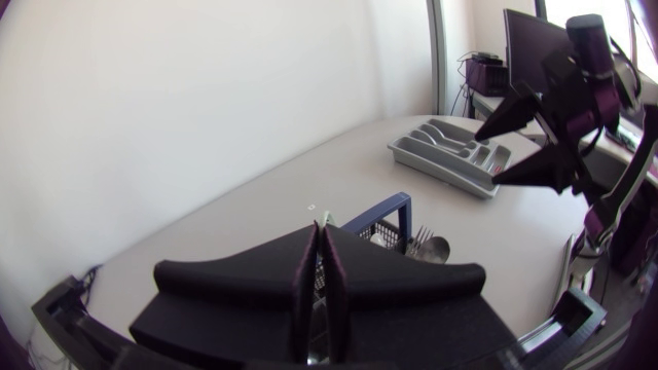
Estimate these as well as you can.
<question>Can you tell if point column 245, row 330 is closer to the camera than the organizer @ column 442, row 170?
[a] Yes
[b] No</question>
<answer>a</answer>
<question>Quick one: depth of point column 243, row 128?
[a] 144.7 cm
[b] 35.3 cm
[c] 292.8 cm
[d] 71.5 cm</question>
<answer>d</answer>
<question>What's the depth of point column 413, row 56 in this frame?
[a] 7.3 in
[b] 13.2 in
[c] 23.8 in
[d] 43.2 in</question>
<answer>d</answer>
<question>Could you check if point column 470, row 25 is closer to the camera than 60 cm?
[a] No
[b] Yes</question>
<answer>a</answer>
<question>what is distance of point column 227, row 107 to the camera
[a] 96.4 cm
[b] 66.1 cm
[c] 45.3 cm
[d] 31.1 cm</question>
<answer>b</answer>
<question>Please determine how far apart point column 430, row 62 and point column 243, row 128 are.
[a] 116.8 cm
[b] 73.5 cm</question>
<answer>a</answer>
